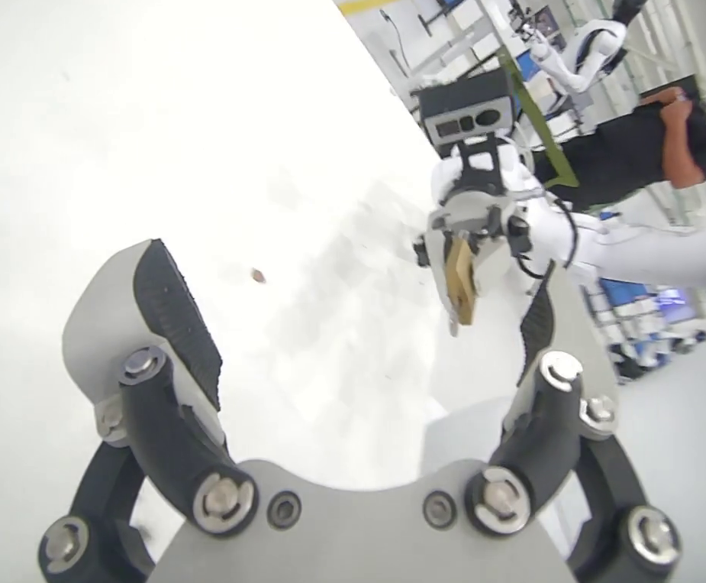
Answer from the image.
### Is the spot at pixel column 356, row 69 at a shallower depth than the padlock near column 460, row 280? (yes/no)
no

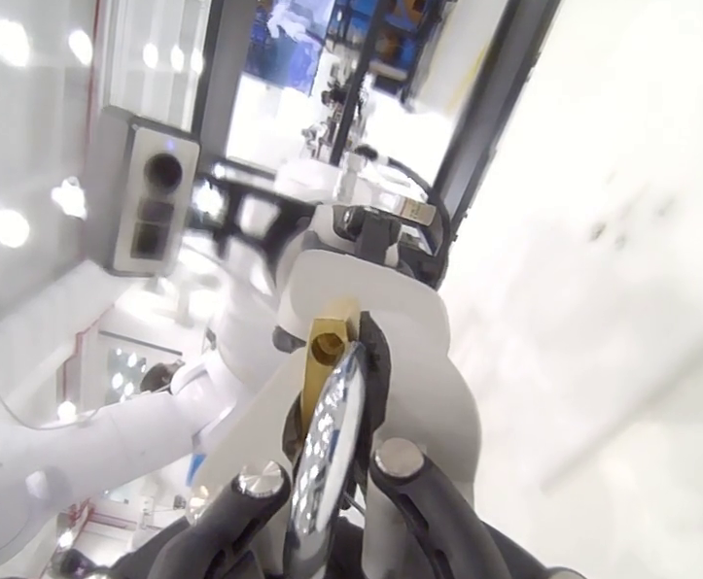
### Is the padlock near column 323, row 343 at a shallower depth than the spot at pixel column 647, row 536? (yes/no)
yes

